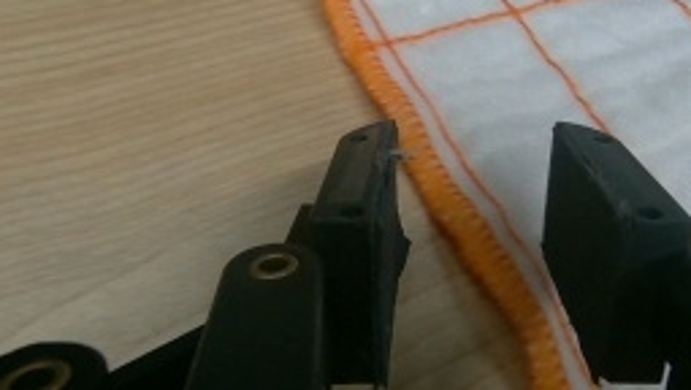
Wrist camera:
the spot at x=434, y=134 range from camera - 12.6 cm.
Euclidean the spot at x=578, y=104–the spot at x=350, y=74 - 5.3 cm.
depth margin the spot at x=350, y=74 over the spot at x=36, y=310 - 2.4 cm.
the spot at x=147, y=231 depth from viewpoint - 11.6 cm.
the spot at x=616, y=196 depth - 7.3 cm.
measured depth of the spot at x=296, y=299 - 6.6 cm.
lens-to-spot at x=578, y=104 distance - 13.0 cm.
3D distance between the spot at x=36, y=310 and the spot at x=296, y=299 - 6.5 cm.
